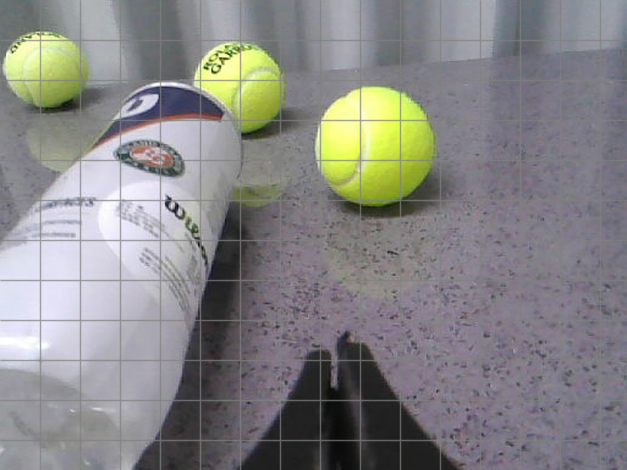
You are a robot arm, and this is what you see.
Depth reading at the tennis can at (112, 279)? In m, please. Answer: 0.186
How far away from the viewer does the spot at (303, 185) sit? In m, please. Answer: 0.382
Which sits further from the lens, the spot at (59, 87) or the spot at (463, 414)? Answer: spot at (59, 87)
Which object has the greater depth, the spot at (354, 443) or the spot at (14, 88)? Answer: spot at (14, 88)
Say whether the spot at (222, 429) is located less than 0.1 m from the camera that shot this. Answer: no
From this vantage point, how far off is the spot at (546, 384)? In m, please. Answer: 0.222
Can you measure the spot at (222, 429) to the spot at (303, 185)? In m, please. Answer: 0.196
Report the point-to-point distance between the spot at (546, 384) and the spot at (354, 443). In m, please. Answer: 0.164
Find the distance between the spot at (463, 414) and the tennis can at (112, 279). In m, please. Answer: 0.127
